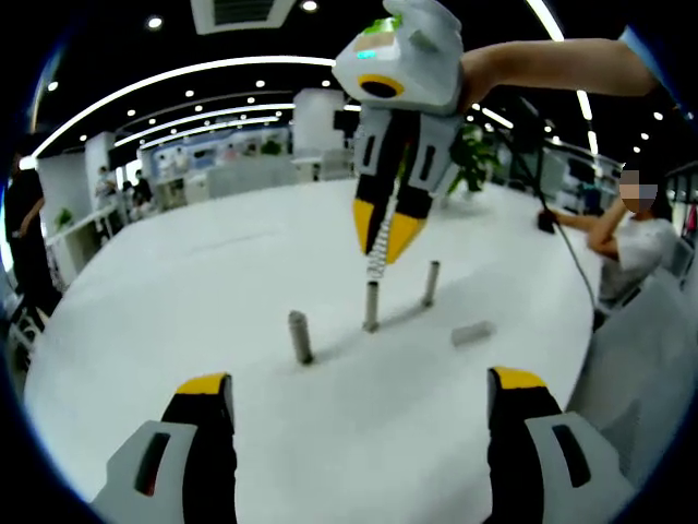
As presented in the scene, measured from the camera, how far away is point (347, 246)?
427mm

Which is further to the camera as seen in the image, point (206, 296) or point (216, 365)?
point (206, 296)

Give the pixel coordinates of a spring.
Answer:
(377, 252)

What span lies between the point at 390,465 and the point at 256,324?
20.0 cm

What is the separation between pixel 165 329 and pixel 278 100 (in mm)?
6224

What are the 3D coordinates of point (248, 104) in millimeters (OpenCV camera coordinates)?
(-2695, -4076, 4258)

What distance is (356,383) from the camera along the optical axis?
0.603 feet

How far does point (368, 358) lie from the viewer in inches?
8.21

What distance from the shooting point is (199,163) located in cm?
432.6

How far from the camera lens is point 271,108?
4.579m

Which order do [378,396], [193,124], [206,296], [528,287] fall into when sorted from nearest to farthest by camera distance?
[378,396], [206,296], [528,287], [193,124]

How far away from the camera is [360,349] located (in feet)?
0.715

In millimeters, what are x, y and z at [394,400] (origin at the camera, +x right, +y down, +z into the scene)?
(32, 110, 168)

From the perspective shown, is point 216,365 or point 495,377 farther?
point 216,365

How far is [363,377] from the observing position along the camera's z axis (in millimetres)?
190

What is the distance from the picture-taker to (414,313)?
0.870 feet

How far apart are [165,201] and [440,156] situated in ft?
15.648

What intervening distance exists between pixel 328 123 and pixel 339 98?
689 mm
